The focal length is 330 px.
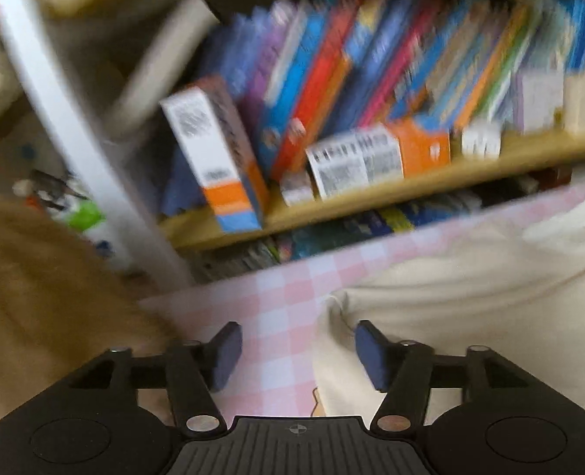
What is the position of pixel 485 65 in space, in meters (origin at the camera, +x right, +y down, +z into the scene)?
(0.216, -0.198, 0.284)

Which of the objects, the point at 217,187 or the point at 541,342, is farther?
the point at 217,187

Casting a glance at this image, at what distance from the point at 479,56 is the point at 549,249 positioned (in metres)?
0.224

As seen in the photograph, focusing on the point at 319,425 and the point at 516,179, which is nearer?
the point at 319,425

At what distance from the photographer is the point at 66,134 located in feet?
0.760

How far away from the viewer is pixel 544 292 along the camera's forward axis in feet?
0.633

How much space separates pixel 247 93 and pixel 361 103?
0.118 metres

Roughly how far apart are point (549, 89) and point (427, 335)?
1.116 feet

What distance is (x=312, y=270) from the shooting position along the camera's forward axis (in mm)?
301

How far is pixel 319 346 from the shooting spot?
0.233 metres

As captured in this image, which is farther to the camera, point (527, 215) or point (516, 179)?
point (516, 179)

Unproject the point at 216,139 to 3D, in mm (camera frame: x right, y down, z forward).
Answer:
(-64, -83, 262)

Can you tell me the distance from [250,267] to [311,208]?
9.7cm

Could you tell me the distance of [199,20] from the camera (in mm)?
246

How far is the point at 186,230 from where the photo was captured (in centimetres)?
34.6

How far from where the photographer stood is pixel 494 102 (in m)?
0.296

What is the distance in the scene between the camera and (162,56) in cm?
24.8
